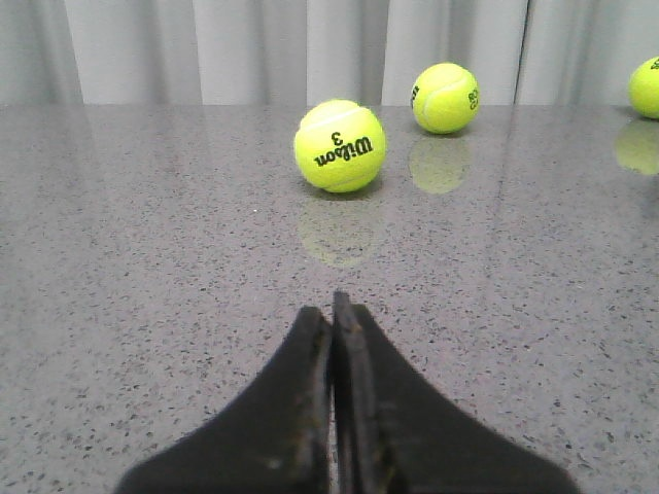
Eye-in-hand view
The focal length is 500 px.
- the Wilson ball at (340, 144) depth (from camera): 14.0 inches
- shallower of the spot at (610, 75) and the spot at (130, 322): the spot at (130, 322)
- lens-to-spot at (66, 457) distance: 7.1 inches
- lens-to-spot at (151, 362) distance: 8.9 inches
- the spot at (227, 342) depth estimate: 9.3 inches
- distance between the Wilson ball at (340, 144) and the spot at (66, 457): 9.7 inches
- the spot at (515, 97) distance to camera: 25.1 inches
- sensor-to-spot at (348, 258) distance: 11.9 inches
